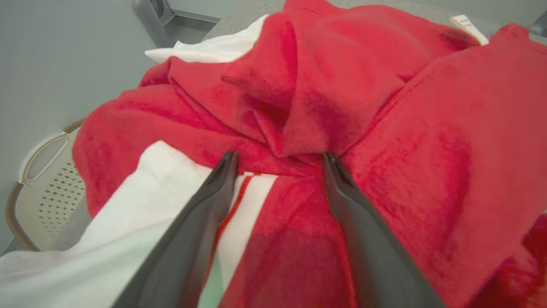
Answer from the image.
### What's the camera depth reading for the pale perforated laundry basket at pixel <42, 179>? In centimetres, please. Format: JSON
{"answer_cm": 42.2}

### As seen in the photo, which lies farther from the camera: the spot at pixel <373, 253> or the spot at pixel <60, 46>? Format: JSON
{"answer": "spot at pixel <60, 46>"}

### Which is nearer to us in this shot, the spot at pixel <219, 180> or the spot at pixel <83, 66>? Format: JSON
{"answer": "spot at pixel <219, 180>"}

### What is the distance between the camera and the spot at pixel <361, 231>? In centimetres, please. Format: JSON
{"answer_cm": 6.6}

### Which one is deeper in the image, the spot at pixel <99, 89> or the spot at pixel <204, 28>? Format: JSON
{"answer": "spot at pixel <204, 28>"}

